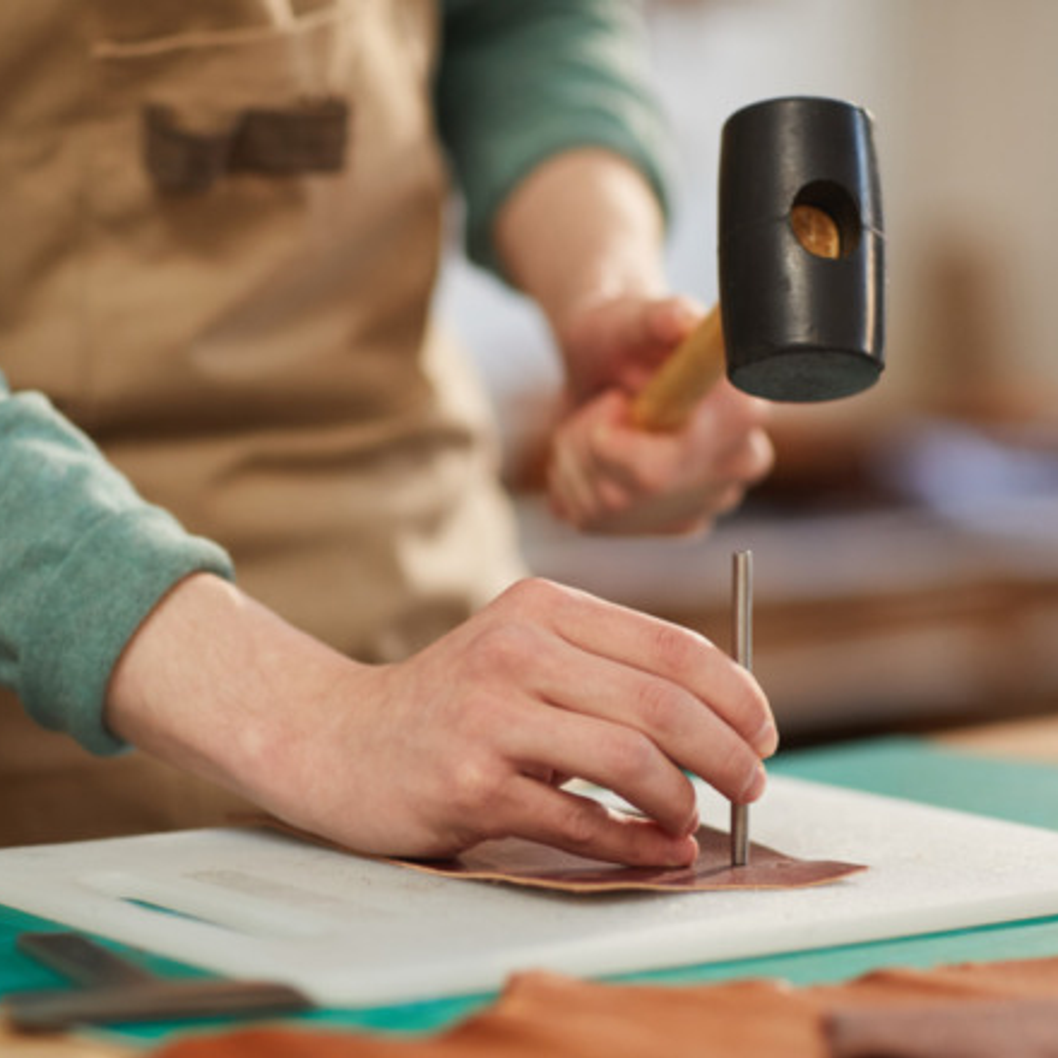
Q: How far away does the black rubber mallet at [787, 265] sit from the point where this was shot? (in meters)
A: About 0.827 m
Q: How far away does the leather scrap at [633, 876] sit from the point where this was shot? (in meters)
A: About 0.783 m
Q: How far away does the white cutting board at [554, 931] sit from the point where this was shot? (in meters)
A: About 0.726 m
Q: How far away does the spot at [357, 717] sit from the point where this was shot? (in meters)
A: About 0.792 m
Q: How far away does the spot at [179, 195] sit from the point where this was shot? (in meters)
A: About 0.996 m
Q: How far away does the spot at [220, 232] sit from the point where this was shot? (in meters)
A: About 1.008 m
